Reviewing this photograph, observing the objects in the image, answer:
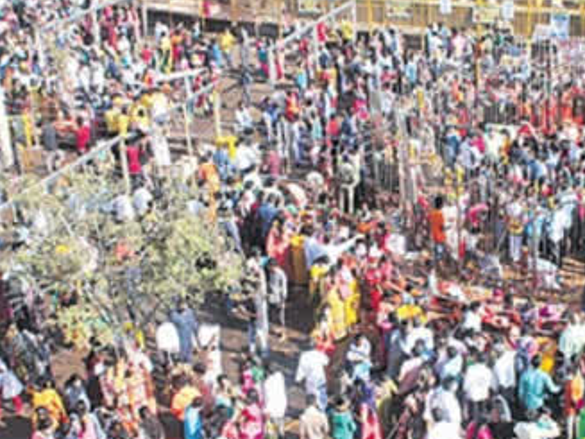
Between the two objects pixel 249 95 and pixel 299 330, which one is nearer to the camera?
pixel 299 330

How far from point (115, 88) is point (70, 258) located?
1193 centimetres

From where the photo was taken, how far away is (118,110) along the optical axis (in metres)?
23.2

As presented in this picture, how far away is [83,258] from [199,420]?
247 cm

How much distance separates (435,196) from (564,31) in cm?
1024

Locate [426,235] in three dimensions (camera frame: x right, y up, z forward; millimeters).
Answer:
(2165, -260, 17811)

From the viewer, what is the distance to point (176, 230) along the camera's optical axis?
533 inches

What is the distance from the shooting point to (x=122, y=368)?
532 inches

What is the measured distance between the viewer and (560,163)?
1779 cm

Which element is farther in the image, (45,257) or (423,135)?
(423,135)

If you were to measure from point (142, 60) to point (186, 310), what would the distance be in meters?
14.4

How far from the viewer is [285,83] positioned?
2625 centimetres

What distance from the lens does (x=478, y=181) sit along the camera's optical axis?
1779 centimetres

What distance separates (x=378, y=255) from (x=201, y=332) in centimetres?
273

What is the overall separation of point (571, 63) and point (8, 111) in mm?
12179

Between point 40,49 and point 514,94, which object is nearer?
point 514,94

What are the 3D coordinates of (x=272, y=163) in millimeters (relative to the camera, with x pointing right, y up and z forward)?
(-353, 1028, 20726)

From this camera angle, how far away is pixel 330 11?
98.5ft

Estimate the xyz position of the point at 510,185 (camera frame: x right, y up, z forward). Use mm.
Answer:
(3449, 539, 17344)

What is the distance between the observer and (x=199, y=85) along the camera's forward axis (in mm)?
26225

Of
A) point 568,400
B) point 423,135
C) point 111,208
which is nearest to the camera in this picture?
point 568,400

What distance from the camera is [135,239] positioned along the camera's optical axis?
44.5 feet

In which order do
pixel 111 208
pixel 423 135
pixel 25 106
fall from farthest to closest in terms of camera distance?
pixel 25 106 → pixel 423 135 → pixel 111 208
